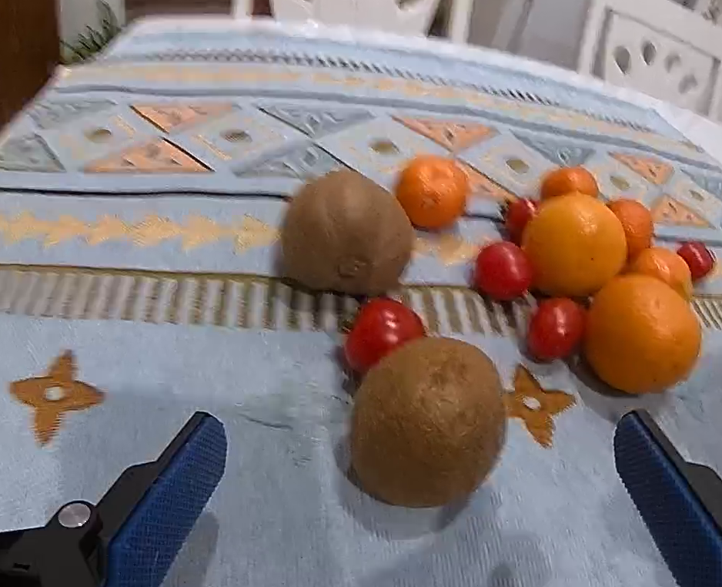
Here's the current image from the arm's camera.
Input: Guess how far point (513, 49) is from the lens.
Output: Close to 111.5 centimeters.
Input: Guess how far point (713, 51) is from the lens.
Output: Close to 64.6 centimeters.
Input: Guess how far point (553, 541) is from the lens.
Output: Close to 15.2 centimeters.
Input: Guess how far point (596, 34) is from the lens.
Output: Close to 63.1 centimeters.
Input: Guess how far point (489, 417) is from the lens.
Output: Close to 13.0 centimeters.
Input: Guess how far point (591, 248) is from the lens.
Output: Close to 21.2 centimeters.
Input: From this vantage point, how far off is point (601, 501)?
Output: That's 16.4 centimeters.
